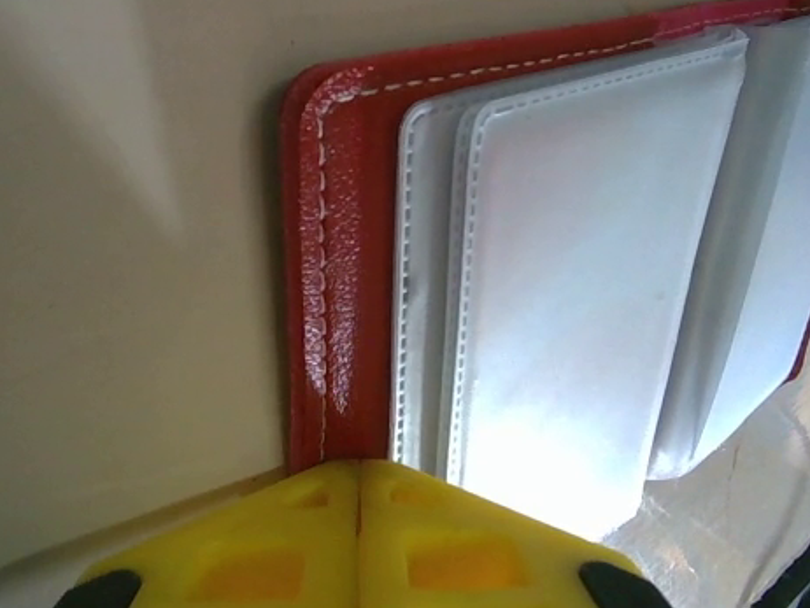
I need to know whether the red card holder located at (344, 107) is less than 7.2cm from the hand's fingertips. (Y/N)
Y.

